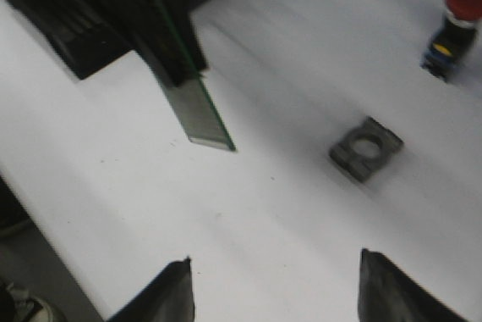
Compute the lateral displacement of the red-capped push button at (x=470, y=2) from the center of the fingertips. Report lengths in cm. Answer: Right 15.9 centimetres
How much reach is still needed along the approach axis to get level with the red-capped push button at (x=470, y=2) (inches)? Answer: ~10.7 inches
